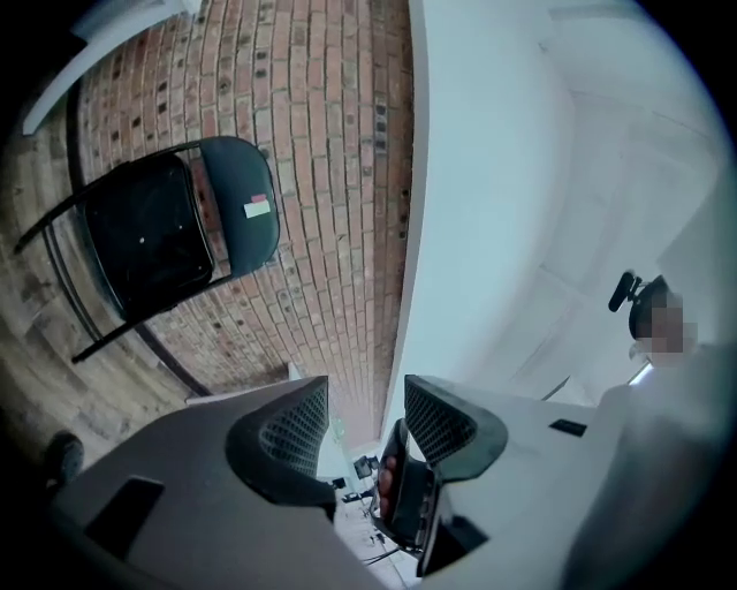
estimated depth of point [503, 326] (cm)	171
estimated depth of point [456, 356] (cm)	152
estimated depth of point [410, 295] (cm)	82
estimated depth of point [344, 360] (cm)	111
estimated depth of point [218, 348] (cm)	70
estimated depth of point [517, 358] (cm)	172
